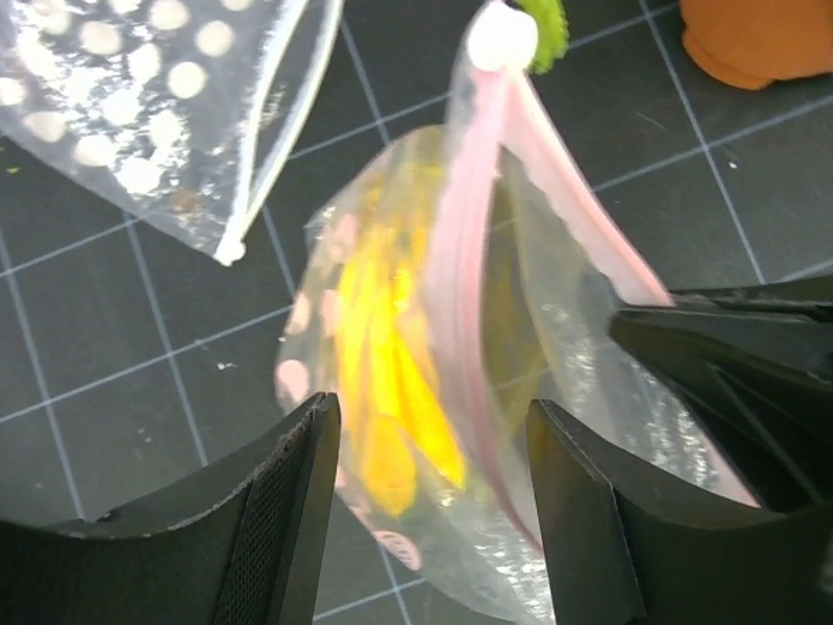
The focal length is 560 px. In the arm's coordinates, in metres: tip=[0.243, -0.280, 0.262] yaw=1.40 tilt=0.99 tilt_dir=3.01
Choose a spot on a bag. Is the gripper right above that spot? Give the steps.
Bag: at (169, 105)
Spot straight below the gripper: (460, 405)
Offset right in the image ≈ -0.220 m
Offset up in the image ≈ 0.230 m
Image right, in the arm's axes = (cos(yaw), sin(yaw)) = (cos(1.40), sin(1.40)) = (0.170, 0.985)
Image up, in the arm's axes = (-sin(yaw), cos(yaw)) = (-0.985, 0.170)
Move = offset right × image right + offset up × image up = -0.220 × (0.170, 0.985) + 0.230 × (-0.985, 0.170) = (-0.264, -0.178) m
New position = tip + move = (0.243, -0.280) + (-0.264, -0.178) = (-0.021, -0.458) m
Length of the move = √((-0.264)² + (-0.178)²) = 0.318 m
Lined up (within 0.02 m)? 0.318 ≥ 0.02, so no
